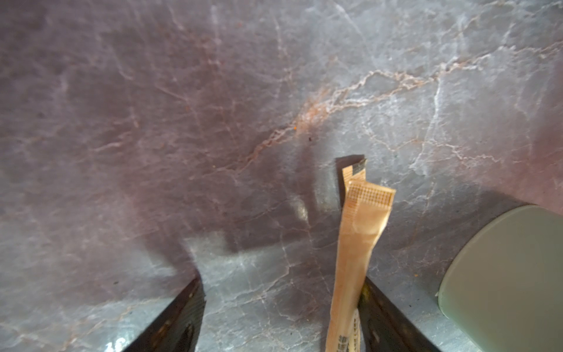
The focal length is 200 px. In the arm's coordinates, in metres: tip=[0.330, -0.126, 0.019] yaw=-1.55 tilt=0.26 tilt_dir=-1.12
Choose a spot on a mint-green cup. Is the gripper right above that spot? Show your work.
Mint-green cup: pixel (501, 287)
Where the gripper would land: (275, 271)
Offset right in the picture ≈ 0.127 m
Offset up in the picture ≈ -0.017 m
Picture right, in the arm's axes = (cos(yaw), sin(yaw)) = (cos(-1.55), sin(-1.55)) = (0.021, -1.000)
Picture up, in the arm's axes = (-sin(yaw), cos(yaw)) = (1.000, 0.021)
Move = offset right · picture right + offset up · picture up = 0.127 · (0.021, -1.000) + (-0.017) · (1.000, 0.021) = (-0.014, -0.127) m
New position = tip + move = (0.330, -0.126) + (-0.014, -0.127) = (0.316, -0.253) m
Distance to move = √((-0.014)² + (-0.127)²) = 0.128 m
Lined up (within 0.02 m)? 0.128 ≥ 0.02, so no
